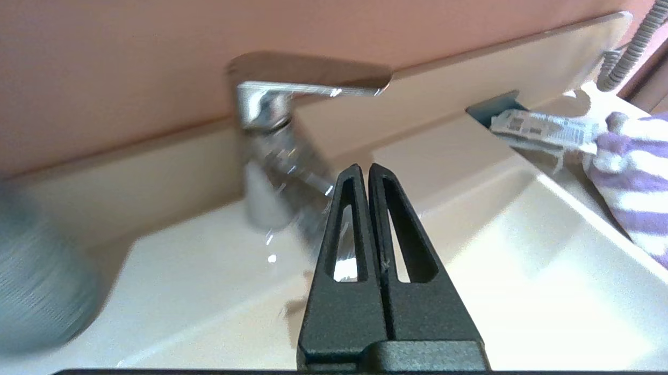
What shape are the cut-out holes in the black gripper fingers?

Roughly triangular, narrowing towards the tips

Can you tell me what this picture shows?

A black two-fingered gripper is held over a pale sink with a chrome faucet, with a crumpled tube and a purple-and-white striped cloth off to the right.

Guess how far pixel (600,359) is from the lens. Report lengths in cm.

34.0 cm.

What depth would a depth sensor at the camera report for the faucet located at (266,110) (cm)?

24.3 cm.

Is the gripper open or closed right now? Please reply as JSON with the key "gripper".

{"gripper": "closed"}

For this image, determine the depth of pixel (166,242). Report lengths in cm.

32.5 cm.

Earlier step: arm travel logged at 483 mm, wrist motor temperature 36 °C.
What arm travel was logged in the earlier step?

483 mm

